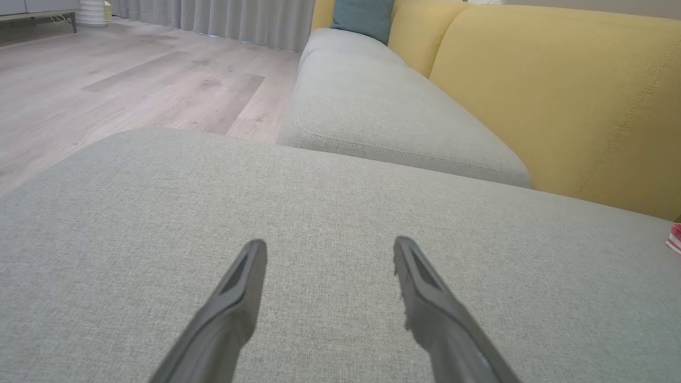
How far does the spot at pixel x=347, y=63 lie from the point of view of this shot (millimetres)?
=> 1226 mm.
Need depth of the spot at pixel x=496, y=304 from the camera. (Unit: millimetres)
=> 256 mm.
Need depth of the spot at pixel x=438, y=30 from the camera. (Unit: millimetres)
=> 1626 mm.
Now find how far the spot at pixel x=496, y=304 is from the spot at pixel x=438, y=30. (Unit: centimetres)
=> 165.6 cm.
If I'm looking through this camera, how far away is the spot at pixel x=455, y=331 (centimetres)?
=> 7.0 cm.
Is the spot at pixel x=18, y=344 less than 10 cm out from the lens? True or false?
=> False.
